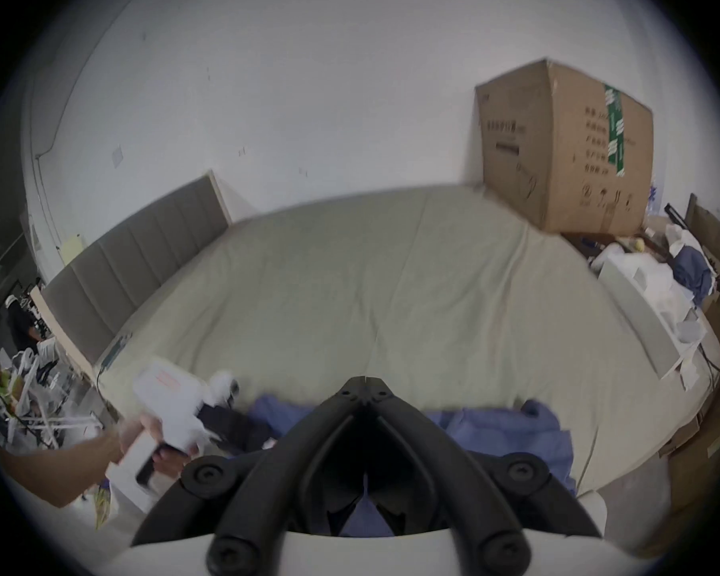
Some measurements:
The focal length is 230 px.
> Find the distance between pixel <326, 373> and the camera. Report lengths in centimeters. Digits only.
31.4
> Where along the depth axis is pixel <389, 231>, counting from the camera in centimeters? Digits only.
64.6
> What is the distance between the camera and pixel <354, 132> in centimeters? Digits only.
92.7
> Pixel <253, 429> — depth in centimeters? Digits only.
20.3
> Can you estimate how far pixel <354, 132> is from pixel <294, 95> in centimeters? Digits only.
37.3
